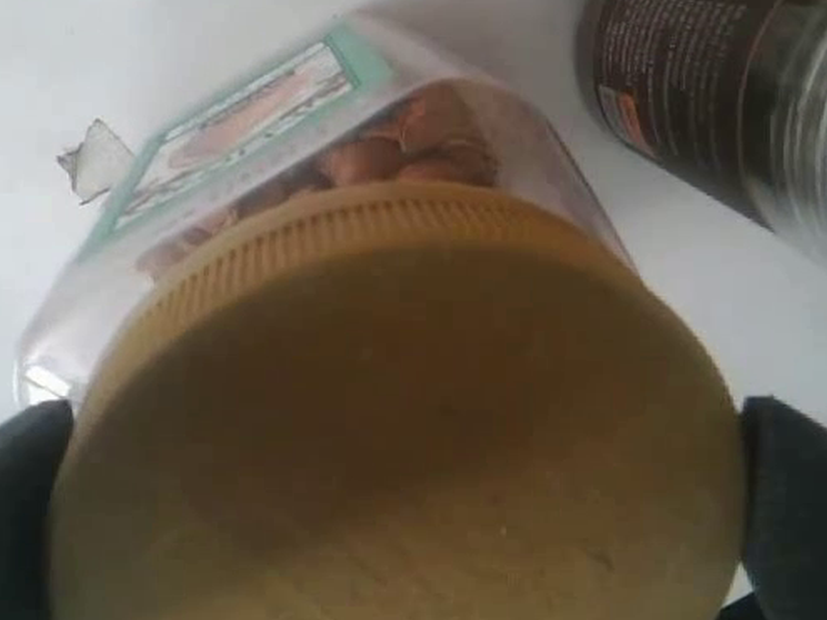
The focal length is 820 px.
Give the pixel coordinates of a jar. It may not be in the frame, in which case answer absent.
385,428
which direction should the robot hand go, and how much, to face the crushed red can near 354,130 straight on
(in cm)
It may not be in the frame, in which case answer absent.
absent
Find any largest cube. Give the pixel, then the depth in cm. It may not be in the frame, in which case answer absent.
absent
